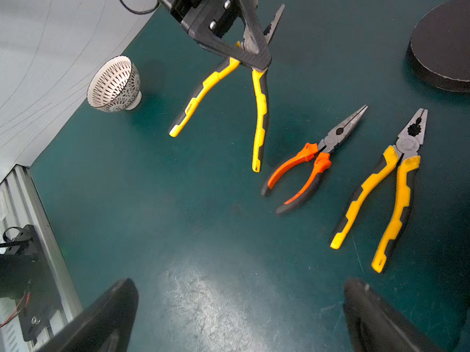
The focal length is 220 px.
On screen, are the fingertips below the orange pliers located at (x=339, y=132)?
Yes.
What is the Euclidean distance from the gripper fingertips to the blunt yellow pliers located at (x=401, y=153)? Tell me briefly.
Approximately 9.5 inches.
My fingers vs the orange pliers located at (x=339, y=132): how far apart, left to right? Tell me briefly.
Around 5.1 inches to the right.
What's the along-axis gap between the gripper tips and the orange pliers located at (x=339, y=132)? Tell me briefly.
Still 8.4 inches.
